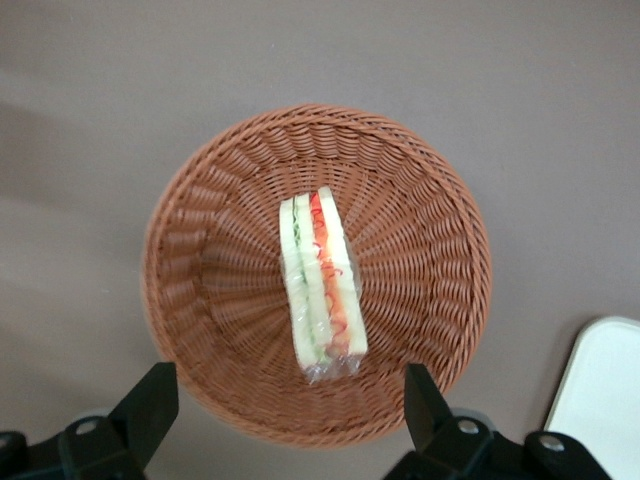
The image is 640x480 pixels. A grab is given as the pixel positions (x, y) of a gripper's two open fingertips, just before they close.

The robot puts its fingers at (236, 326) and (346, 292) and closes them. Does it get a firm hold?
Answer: No

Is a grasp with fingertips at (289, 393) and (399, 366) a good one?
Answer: No

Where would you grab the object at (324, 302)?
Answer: [[272, 335], [385, 307]]

